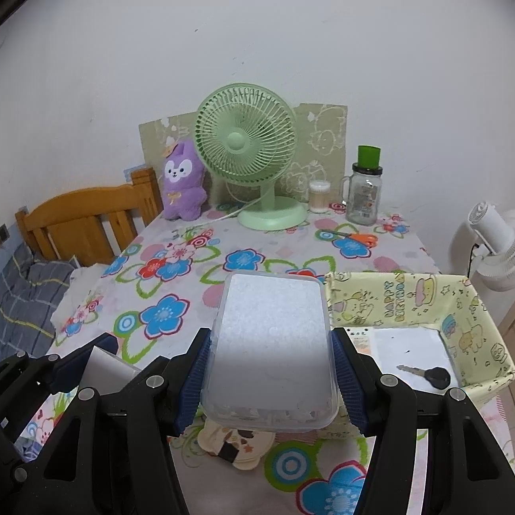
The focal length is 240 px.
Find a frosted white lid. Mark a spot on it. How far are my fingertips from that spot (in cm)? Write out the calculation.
Where the fingertips would meet: pixel (274, 338), depth: about 12.9 cm
Frosted white lid: pixel (270, 370), depth: about 9.6 cm
Forward = object depth - fingertip depth = 9.6 - 12.9 = -3.3 cm
Right of the fingertips: about -0.2 cm
Down from the fingertips: about 0.5 cm
Distance = sqrt(forward^2 + right^2 + down^2) = sqrt((-3.3)^2 + (-0.2)^2 + 0.5^2) = 3.3 cm
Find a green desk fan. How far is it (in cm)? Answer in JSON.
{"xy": [244, 138], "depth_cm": 38.7}
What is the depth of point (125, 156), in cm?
61.0
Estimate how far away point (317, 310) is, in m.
0.12
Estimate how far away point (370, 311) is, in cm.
27.5
